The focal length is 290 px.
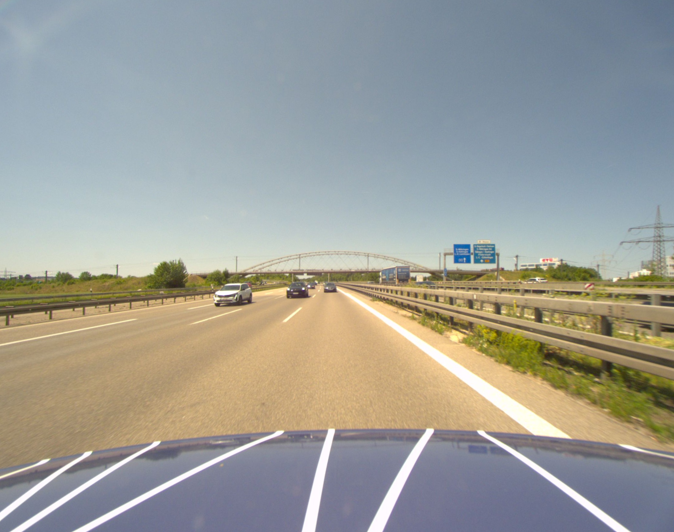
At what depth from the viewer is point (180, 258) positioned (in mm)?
65682

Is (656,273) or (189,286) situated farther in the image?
(189,286)

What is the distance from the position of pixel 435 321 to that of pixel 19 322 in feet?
68.5

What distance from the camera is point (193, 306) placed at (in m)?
21.9

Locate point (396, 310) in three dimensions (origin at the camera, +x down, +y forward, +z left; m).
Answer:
(2.43, 15.61, -3.18)

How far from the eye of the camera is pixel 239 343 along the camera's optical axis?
807 centimetres

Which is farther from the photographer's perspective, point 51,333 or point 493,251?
point 493,251

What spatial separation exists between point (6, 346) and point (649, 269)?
5665 cm

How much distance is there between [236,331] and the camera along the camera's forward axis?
32.9 ft

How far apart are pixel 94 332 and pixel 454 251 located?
6970 centimetres

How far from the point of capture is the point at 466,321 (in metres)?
7.45

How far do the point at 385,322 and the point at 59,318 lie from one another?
741 inches

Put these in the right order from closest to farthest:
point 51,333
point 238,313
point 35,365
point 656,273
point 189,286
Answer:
point 35,365, point 51,333, point 238,313, point 656,273, point 189,286

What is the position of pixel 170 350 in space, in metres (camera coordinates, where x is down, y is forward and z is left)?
(2.18, 7.29, 4.29)

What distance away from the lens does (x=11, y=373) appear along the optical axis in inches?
224

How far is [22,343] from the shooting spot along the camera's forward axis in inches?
353

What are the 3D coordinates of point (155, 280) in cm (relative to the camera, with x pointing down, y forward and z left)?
(300, 5903, 3735)

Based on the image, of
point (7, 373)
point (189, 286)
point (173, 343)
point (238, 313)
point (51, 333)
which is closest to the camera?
point (7, 373)

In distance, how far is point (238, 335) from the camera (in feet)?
30.4

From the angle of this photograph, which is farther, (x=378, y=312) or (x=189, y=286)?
(x=189, y=286)

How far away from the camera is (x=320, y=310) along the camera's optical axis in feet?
53.8

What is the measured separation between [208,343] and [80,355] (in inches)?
119

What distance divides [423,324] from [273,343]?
4881 mm
